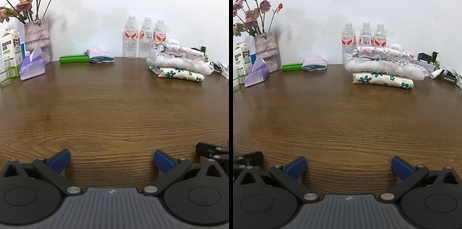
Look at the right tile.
I want to know how far the flat green box at (292, 67) is from the point at (367, 180). I need it in mm. Just the number.
601
quick q: the flat green box at (292, 67) under 1000 mm from the cam? (yes/no)
Yes
Would you say the point at (332, 206) sits under 20 mm away from the camera? (yes/no)
No
How much distance separates the camera from the point at (265, 192)? I need it in mm. Just the number.
48
What's the distance from my viewpoint to the point at (367, 180)? I need it in mm. Just the number.
133
distance from camera to the point at (332, 181)? I need it in mm. Just the number.
131
what is the distance from camera to the point at (453, 64) minus the distance to the point at (410, 173)
I need it in mm. Just the number.
447
Find the real distance, not the image one, between the point at (265, 192) and the point at (422, 147). I need it in mm. Just the number.
199
